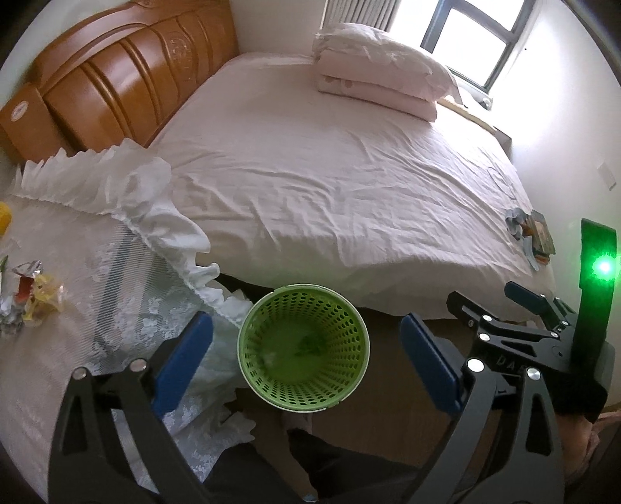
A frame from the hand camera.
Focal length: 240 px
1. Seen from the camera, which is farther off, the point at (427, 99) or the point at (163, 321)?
the point at (427, 99)
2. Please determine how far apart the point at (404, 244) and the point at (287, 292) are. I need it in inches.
13.2 inches
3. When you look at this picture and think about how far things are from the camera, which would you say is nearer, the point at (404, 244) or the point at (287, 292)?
the point at (287, 292)
